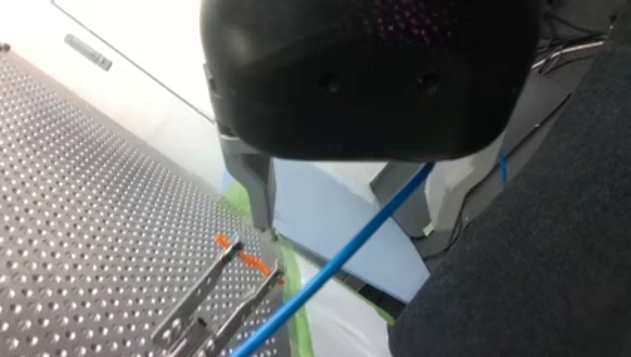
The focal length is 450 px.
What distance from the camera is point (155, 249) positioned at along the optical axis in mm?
509

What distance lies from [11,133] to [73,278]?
233 millimetres

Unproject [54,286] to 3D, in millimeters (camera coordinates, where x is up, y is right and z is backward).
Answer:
(-73, -206, -352)

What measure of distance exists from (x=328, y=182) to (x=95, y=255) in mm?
992

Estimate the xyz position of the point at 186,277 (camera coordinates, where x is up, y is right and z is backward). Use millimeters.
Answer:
(-95, -149, -504)

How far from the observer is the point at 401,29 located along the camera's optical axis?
0.240 ft

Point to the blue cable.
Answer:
(328,268)

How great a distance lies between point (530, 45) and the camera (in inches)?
3.15

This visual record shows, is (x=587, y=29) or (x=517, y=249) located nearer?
(x=517, y=249)

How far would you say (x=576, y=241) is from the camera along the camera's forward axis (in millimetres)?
776

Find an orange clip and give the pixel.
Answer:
[246, 261]

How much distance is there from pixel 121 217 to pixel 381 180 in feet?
3.917

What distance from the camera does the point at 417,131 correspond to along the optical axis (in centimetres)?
8.8

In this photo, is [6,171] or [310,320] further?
[310,320]

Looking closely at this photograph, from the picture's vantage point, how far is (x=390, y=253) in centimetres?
121.3

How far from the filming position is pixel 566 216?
801 millimetres

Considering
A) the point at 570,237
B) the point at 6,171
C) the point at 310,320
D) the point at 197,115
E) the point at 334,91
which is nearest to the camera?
the point at 334,91

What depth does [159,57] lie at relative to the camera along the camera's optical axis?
1188 mm

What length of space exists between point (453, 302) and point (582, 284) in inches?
8.62
